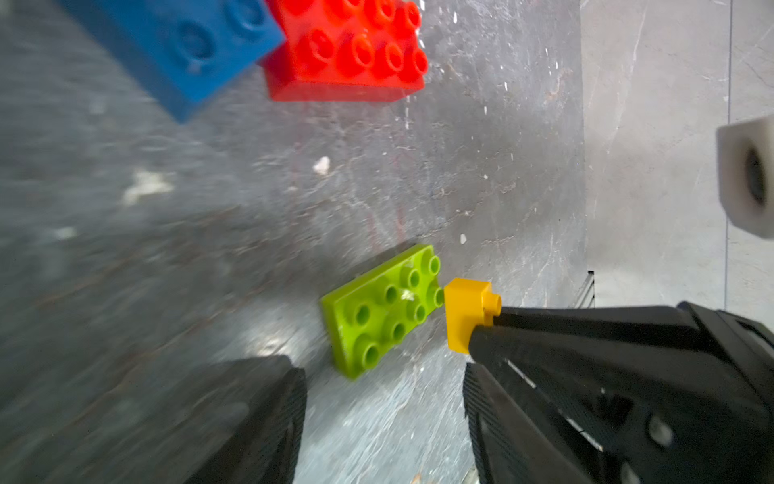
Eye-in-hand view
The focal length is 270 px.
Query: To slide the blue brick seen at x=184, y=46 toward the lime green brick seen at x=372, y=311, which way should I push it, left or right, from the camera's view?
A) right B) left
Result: A)
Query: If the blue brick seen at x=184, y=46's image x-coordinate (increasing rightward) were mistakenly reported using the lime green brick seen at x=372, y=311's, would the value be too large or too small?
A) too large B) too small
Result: A)
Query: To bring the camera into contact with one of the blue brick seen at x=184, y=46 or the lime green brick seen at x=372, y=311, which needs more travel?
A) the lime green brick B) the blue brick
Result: A)
